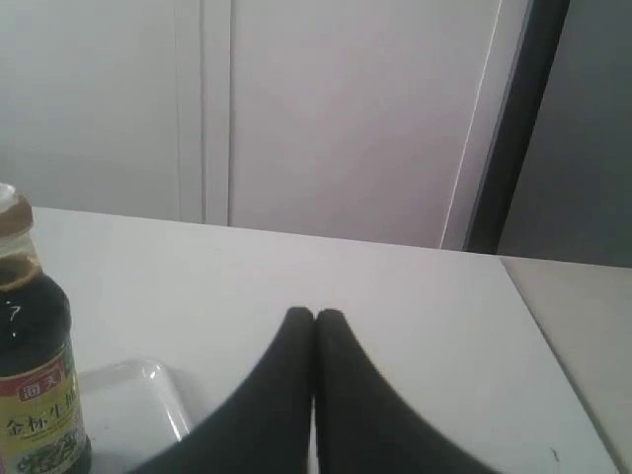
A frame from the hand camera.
Q: Determine whether the soy sauce bottle is within 400 mm of the end-effector fingertips. Return a boolean.
A: true
Q: From the fingertips, how far forward (along the gripper axis) is the cap? A rough figure will do.
A: 154 mm
Q: In this wrist-cam shot, is the cap on the left or the right side of the fingers?
A: left
